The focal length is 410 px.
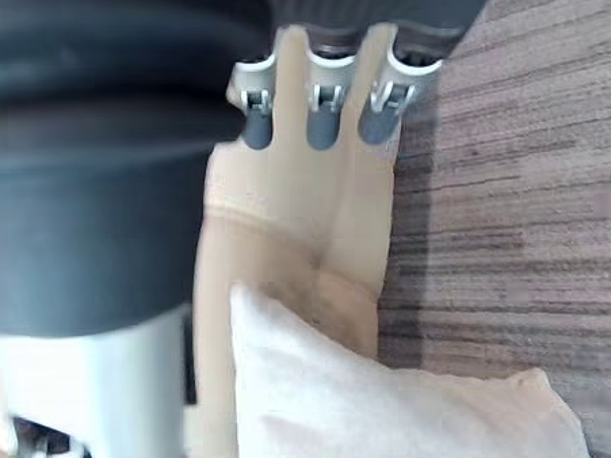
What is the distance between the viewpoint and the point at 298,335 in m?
0.227

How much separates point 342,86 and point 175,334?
0.118 metres

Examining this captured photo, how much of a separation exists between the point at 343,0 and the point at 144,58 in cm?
4.1

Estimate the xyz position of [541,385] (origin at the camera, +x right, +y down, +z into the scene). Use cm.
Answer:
(25.1, 16.8, 46.7)

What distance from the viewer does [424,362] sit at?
53.7 centimetres

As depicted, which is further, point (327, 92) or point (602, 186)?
point (602, 186)

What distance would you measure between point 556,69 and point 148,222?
2.212ft

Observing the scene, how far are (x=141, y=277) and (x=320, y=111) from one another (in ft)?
0.429

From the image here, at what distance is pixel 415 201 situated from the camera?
625 millimetres

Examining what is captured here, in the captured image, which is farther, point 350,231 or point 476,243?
point 476,243

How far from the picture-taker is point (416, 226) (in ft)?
2.001

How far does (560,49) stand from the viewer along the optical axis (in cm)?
59.5

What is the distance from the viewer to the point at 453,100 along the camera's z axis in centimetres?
65.4

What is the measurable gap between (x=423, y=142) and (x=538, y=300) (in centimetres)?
27.8

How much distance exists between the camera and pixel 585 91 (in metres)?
0.557

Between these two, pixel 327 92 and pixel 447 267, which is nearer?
pixel 327 92

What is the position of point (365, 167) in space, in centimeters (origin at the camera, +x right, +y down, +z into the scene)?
(6.7, -7.0, 47.6)

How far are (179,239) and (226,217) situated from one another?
26.1 centimetres

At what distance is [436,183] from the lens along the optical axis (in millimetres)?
618

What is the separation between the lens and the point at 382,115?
6.46 inches

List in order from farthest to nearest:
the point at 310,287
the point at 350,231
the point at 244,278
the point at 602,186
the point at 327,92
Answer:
the point at 602,186
the point at 350,231
the point at 310,287
the point at 244,278
the point at 327,92

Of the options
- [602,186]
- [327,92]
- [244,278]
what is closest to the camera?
[327,92]

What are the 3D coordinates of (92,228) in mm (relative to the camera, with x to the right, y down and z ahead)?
(-27, 0, 50)
